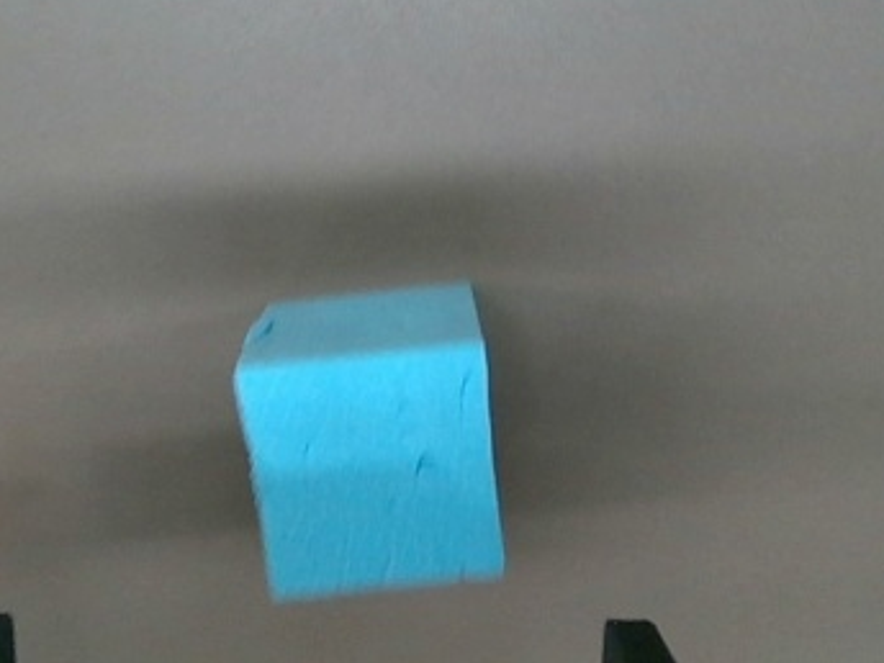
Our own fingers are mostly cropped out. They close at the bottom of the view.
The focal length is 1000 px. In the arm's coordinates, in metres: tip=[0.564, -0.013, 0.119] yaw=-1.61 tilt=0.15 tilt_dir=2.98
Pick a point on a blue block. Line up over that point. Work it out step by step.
Blue block: at (363, 384)
Going straight down, the gripper lands at: (336, 461)
Error right in the image ≈ 0.007 m
Error up in the image ≈ 0.018 m
Image right, in the arm's axes = (cos(yaw), sin(yaw)) = (cos(-1.61), sin(-1.61)) = (-0.039, -0.999)
Image up, in the arm's axes = (-sin(yaw), cos(yaw)) = (0.999, -0.039)
Move = error right × image right + error up × image up = 0.007 × (-0.039, -0.999) + 0.018 × (0.999, -0.039) = (0.018, -0.008) m
New position = tip + move = (0.564, -0.013) + (0.018, -0.008) = (0.582, -0.021) m
Distance to move = √(0.018² + (-0.008)²) = 0.01970 m
Already lined up (within 0.02 m)? 0.01970 < 0.02, so yes
